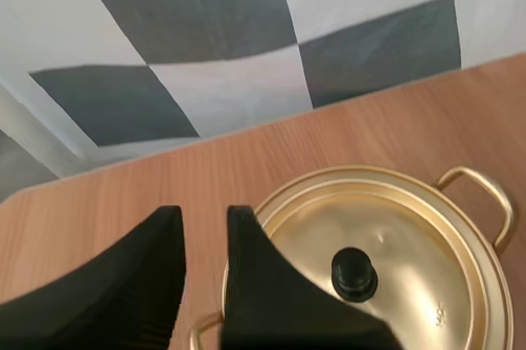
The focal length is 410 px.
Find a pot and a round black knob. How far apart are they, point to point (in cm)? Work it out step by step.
Pot: at (433, 281), depth ≈ 24.1 cm
Round black knob: at (353, 274), depth ≈ 23.0 cm
Difference across the image ≈ 5.2 cm
Depth difference = 24.1 − 23.0 = 1.1 cm
Distance = √(difference across the image² + depth difference²) = √(5.2² + 1.1²) = 5.3 cm
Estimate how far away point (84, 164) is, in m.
0.591
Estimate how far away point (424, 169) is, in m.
0.360
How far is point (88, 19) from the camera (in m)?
0.377
